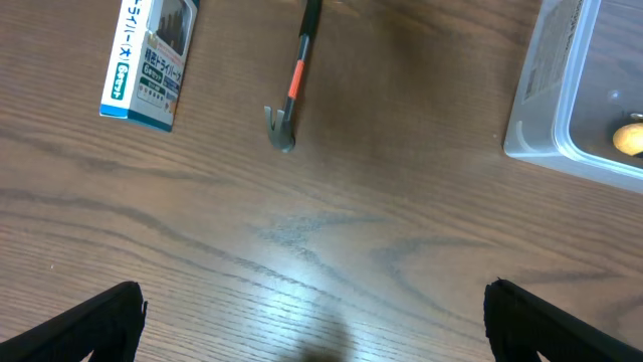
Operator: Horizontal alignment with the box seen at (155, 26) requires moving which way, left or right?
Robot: Left.
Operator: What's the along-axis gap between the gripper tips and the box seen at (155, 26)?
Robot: Approximately 20.7 cm.
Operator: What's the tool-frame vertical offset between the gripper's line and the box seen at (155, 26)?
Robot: Up by 7.0 cm.
